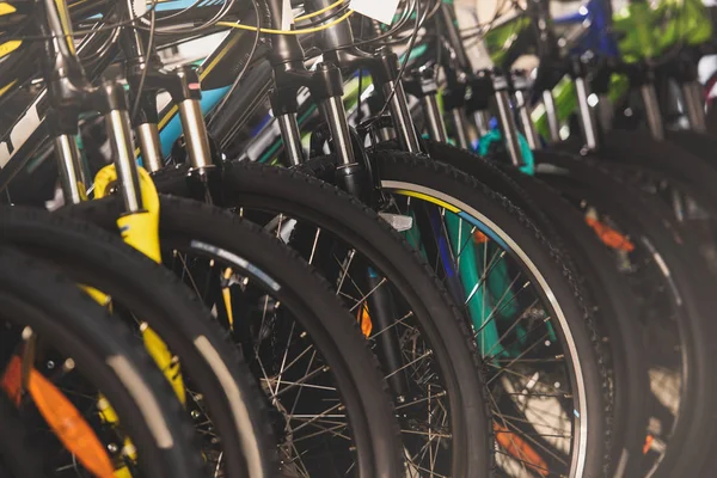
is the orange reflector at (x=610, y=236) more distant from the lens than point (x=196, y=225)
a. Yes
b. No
a
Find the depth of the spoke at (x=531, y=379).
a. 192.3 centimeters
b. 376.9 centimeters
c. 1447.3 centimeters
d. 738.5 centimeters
a
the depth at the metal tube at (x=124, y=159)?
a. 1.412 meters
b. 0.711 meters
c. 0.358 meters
a
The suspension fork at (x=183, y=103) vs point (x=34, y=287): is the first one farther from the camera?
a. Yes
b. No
a
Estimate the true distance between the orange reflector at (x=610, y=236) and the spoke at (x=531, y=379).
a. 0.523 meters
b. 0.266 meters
a
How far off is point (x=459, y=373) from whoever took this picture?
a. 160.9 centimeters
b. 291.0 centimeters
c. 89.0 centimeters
a
